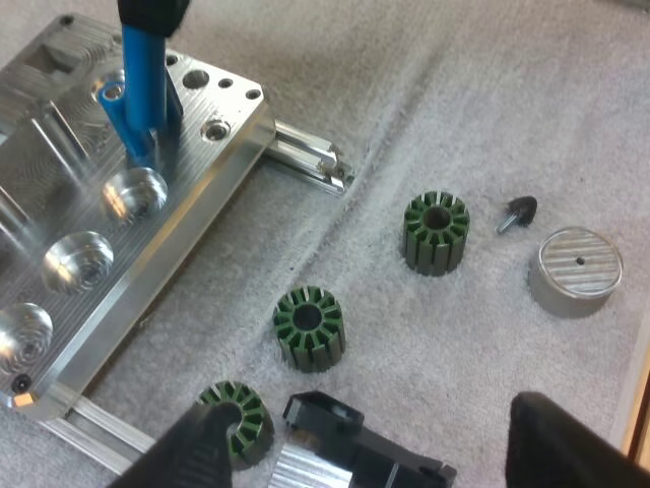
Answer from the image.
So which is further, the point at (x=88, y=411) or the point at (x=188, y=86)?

the point at (x=188, y=86)

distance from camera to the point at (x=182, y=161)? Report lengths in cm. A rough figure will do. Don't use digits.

thirty-seven centimetres

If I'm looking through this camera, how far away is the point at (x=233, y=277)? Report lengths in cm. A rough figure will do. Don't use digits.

thirty-nine centimetres

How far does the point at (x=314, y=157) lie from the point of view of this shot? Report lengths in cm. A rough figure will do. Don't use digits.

forty-one centimetres

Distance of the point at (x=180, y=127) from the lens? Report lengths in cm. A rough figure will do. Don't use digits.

thirty-eight centimetres

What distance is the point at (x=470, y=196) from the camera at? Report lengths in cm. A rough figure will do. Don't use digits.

forty-one centimetres

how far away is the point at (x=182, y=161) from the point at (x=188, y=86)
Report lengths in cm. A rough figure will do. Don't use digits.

six centimetres

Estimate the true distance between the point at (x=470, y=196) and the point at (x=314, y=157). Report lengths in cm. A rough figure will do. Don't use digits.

eleven centimetres

